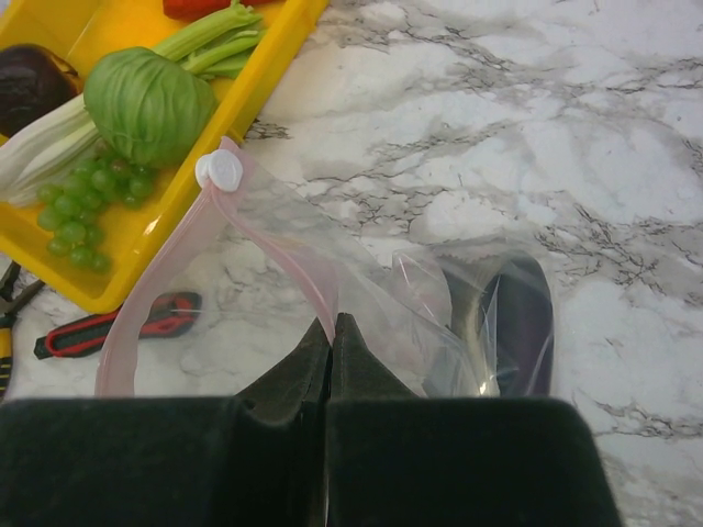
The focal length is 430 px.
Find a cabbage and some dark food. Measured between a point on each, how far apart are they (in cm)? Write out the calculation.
Cabbage: pixel (149, 109), depth ≈ 31.5 cm
Dark food: pixel (37, 81), depth ≈ 37.0 cm
Difference across the image ≈ 13.2 cm
Depth difference = 37.0 - 31.5 = 5.5 cm
Total distance = sqrt(difference across the image^2 + depth difference^2) = sqrt(13.2^2 + 5.5^2) = 14.3 cm
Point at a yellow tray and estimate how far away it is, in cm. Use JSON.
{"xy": [81, 30], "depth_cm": 43.9}
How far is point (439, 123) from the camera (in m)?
0.382
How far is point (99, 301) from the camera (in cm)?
33.2
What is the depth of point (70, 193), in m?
0.369
